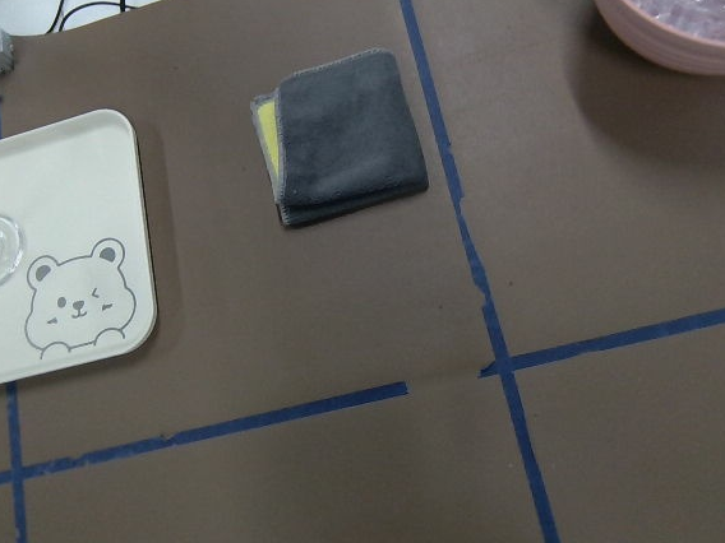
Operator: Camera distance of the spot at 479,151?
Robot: 0.466 m
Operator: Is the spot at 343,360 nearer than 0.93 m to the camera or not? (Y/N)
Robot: Y
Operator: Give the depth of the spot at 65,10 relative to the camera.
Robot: 0.686 m
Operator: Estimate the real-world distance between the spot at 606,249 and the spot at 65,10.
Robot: 0.657 m
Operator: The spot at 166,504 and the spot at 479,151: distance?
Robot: 0.363 m
